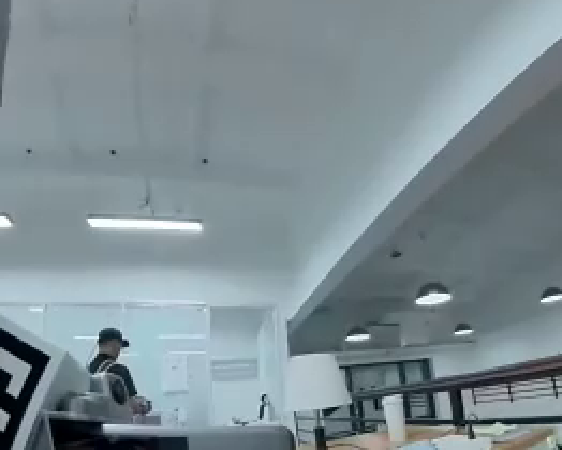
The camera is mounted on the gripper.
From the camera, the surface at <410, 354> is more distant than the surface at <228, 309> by 1.24 metres.
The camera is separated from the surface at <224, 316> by 4.74 metres.
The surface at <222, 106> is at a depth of 3.43 metres.
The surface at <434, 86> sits 1.78 metres from the camera.
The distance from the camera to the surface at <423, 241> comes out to 4.67 metres.
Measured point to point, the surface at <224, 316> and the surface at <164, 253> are 1.15 metres apart.
